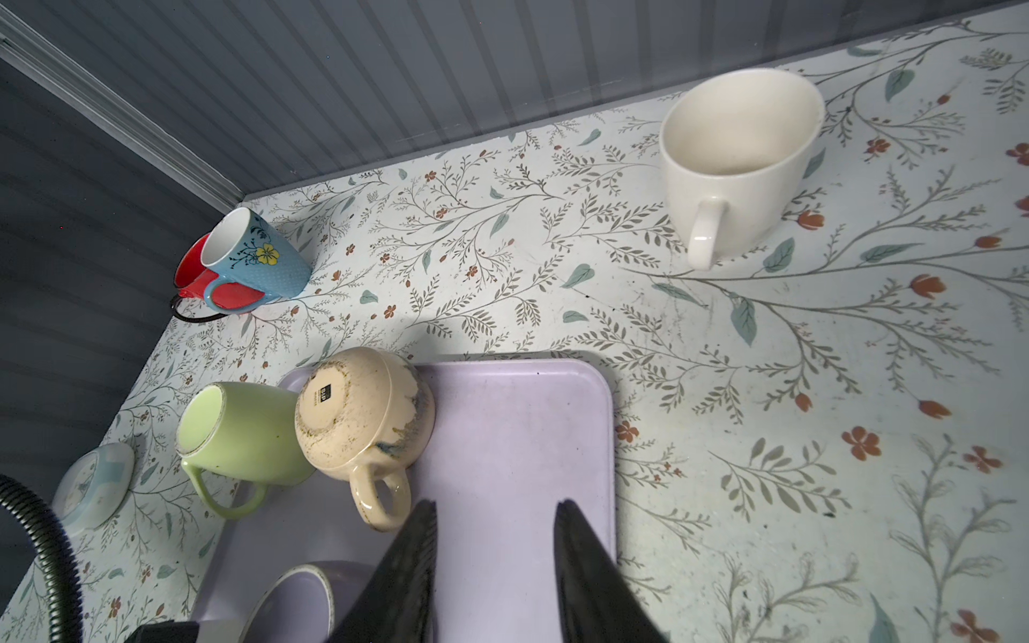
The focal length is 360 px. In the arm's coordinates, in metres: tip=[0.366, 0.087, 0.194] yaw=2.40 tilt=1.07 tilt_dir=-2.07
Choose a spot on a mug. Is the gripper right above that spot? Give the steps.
Mug: pixel (293, 600)
Spot straight below the gripper: (601, 536)
Error right in the picture ≈ -0.183 m
Error up in the picture ≈ -0.031 m
Picture right, in the arm's axes = (cos(yaw), sin(yaw)) = (cos(2.40), sin(2.40)) = (-0.737, 0.675)
Picture up, in the arm's axes = (-sin(yaw), cos(yaw)) = (-0.675, -0.737)
Move = error right * picture right + error up * picture up = -0.183 * (-0.737, 0.675) + (-0.031) * (-0.675, -0.737) = (0.156, -0.101) m
Goal = tip + move = (0.366, 0.087) + (0.156, -0.101) = (0.522, -0.014) m
Length of the move = sqrt(0.156^2 + (-0.101)^2) = 0.186 m
Lined up (within 0.02 m)? 0.186 >= 0.02, so no
